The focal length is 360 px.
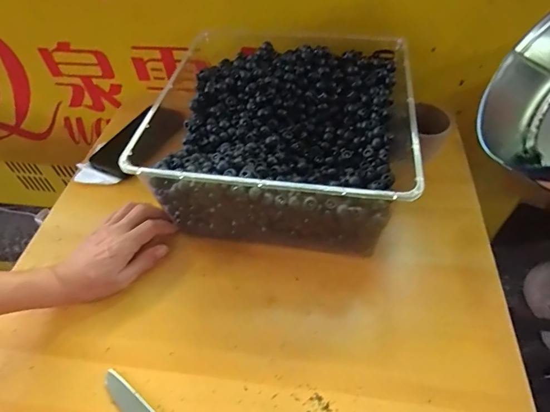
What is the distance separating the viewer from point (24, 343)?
40.6 centimetres

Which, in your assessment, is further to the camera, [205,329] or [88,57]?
[88,57]

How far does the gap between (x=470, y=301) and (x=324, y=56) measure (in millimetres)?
367

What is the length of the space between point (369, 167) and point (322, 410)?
0.879ft

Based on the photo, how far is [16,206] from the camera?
4.092 feet

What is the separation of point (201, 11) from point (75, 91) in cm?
30.8

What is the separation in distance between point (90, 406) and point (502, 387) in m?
0.403

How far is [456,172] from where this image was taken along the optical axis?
539mm

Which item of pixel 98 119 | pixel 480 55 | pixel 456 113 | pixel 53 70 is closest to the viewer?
pixel 480 55

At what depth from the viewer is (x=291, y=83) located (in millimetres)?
506

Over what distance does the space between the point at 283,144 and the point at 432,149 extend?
0.794 feet

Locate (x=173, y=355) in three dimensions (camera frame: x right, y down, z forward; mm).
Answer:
(-108, 160, 390)

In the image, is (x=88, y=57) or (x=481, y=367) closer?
(x=481, y=367)

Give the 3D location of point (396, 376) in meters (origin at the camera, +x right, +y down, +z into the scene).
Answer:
(0.122, 0.172, 0.366)

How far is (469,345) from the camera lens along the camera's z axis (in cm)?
37.3

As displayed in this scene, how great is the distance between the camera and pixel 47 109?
77.1 centimetres

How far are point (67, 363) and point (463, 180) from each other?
0.558 metres

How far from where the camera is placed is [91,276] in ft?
1.353

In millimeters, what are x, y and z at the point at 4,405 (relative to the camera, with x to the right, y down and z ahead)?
(-273, 201, 367)

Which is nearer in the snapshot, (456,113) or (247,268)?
(247,268)

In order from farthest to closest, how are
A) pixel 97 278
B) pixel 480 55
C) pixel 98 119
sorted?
1. pixel 98 119
2. pixel 480 55
3. pixel 97 278

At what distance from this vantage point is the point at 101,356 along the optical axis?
393 millimetres

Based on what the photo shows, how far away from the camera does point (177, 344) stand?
1.301 feet
